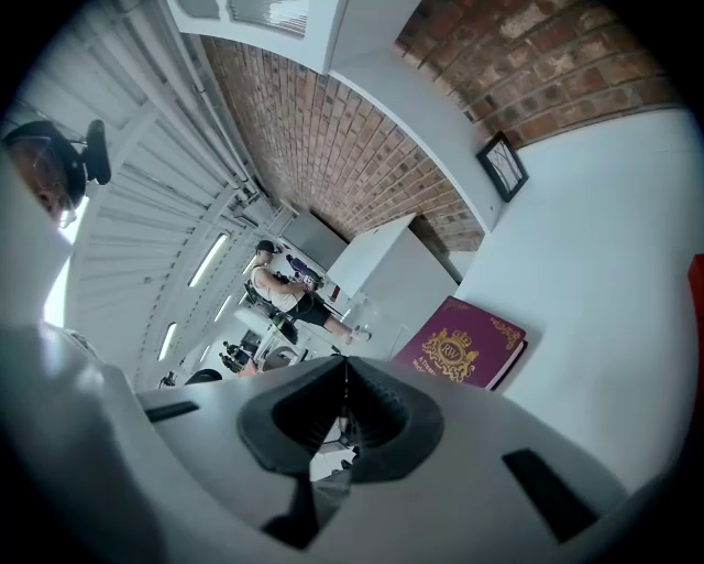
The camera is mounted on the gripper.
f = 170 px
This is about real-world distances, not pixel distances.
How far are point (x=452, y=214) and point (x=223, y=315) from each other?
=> Around 5892 mm.
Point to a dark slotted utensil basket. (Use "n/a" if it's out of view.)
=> n/a
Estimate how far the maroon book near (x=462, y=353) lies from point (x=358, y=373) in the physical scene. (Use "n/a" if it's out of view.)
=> I get 222 mm.
